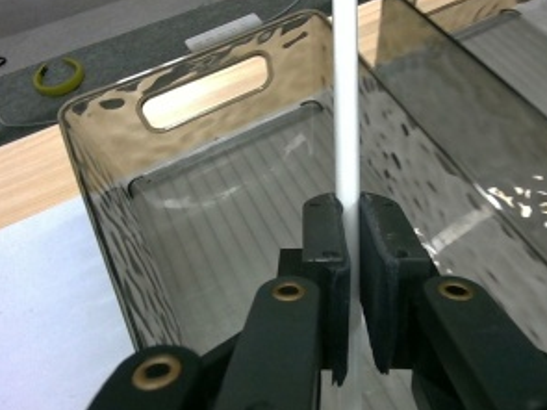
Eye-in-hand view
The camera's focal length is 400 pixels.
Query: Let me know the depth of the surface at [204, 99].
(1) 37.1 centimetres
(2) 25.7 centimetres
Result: (2)
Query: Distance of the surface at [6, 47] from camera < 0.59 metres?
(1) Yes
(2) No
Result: (2)
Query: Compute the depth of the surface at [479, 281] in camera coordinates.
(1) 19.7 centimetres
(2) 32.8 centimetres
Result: (1)
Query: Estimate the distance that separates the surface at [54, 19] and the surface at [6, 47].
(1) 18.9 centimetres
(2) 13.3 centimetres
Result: (1)
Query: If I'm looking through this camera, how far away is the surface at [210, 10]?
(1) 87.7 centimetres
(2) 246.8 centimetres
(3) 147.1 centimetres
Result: (3)
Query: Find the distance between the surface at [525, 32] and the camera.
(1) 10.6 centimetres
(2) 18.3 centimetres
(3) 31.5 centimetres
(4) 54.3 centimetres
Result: (3)
